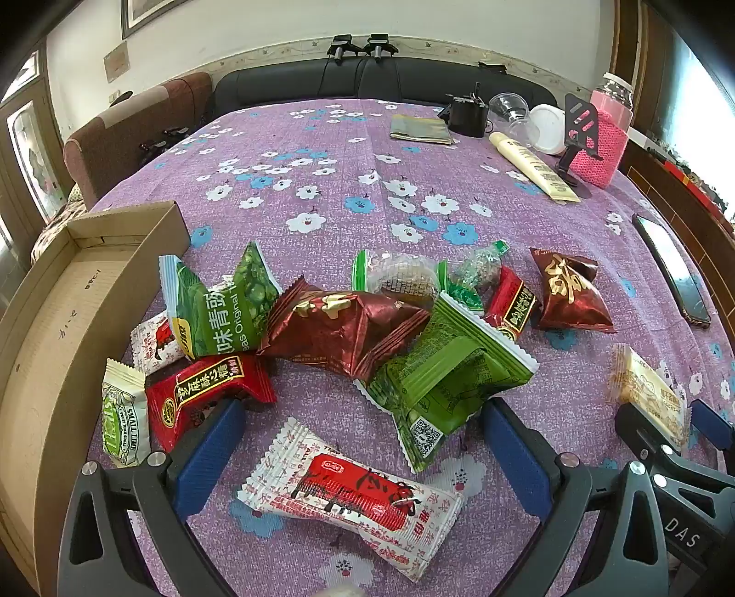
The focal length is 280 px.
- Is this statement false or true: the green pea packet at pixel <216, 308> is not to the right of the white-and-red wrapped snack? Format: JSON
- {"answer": "true"}
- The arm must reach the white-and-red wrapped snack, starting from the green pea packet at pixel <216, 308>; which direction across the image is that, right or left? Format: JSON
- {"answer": "right"}
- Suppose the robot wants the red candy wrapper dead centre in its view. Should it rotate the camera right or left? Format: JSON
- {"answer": "left"}
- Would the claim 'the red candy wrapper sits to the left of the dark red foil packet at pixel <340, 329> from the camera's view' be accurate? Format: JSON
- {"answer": "yes"}
